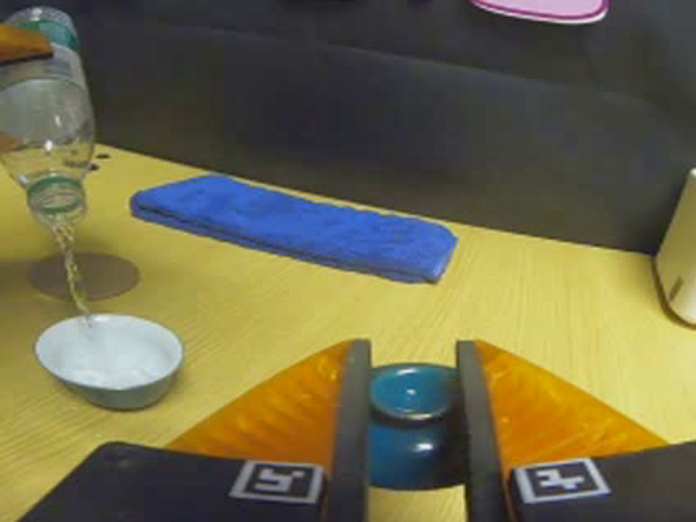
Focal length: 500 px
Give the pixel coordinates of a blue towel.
(296, 225)
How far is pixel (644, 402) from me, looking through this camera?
The camera is 11.3 inches from pixel (644, 402).
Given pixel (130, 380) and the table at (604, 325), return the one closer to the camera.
Pixel (130, 380) is closer.
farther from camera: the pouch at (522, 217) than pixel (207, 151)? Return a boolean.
No pouch in view, so I can't say.
